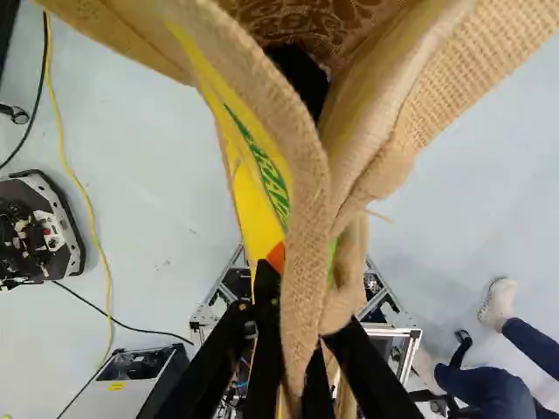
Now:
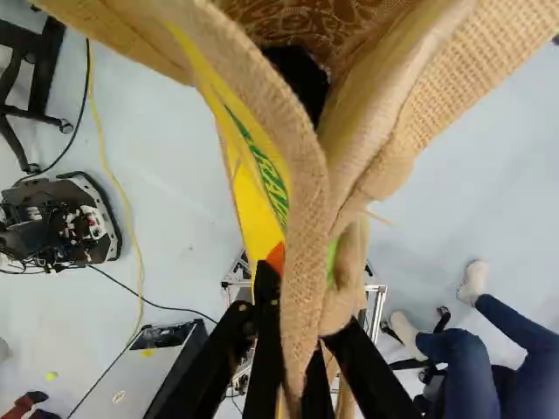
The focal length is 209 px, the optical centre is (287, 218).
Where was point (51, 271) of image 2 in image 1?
[3, 288]
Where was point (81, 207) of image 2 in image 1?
[34, 212]
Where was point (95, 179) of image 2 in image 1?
[53, 179]
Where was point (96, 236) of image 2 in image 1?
[52, 247]
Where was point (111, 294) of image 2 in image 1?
[77, 314]
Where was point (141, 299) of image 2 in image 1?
[111, 320]
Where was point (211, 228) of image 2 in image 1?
[192, 238]
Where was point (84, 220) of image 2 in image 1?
[37, 228]
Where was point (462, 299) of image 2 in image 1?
[485, 323]
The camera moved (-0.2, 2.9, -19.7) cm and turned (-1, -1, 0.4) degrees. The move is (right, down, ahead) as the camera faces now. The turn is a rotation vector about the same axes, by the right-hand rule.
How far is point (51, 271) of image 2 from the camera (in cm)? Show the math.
Match in image 1: (3, 288)
Lens distortion: too large to triangulate
Estimated depth ≈ 117.0 cm
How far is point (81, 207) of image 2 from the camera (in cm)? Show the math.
Match in image 1: (34, 212)
Lens distortion: too large to triangulate
Estimated depth ≈ 111.0 cm
